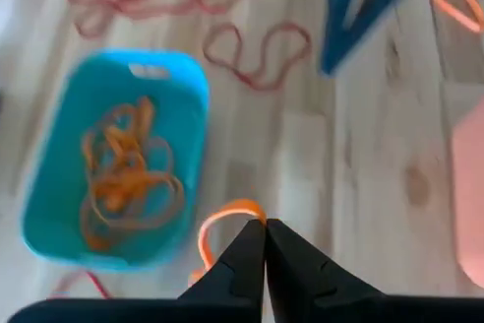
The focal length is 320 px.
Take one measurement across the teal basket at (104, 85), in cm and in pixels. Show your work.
True size: about 15.5 cm
Edges: (100, 268), (134, 51)
Apparent size = sqrt((134 - 100)^2 + (268 - 51)^2) = 220 px
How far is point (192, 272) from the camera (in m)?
0.241
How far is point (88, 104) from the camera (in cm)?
24.8
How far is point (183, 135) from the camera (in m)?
0.274
